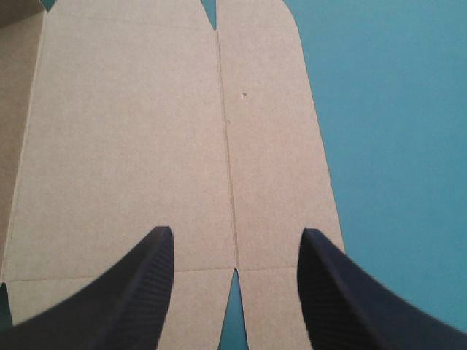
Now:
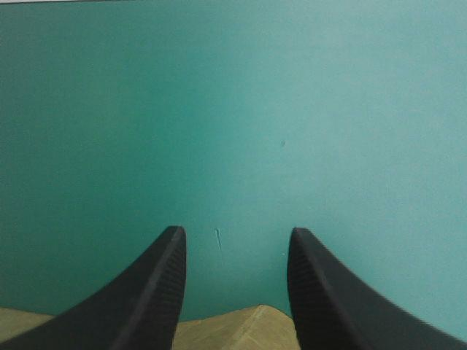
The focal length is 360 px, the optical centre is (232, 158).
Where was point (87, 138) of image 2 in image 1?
out of view
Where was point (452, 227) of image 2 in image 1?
[363, 50]
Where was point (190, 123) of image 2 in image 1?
out of view
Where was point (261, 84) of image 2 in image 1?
out of view
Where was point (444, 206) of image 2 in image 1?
[359, 41]
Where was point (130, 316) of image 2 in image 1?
on the gripper
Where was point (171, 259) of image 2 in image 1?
on the gripper
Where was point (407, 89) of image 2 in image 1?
out of view
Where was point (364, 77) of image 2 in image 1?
out of view
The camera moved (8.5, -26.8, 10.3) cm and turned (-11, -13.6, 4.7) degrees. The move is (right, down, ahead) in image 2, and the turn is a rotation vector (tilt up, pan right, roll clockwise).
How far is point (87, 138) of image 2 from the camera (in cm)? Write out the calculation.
Match in image 1: out of view, so can't triangulate
Depth by eye ≈ 33.0 cm
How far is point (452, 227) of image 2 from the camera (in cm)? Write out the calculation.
Match in image 1: (363, 50)
Lens distortion: small
Without the rotation = (363, 50) rotated by (11, 13.6, -4.7) degrees = (475, -69)
Parallax in y = -69 - 227 = -296 px
Pixels from centre = -69 - 158 = -227 px
Depth = (focal length * move down - pixels from centre * move ahead) / parallax = (360 * (-26.8) - (-227) * 10.3) / (-296) = (-9648 - (-2338.1)) / (-296) = -7309.9 / (-296) = 24.7 cm
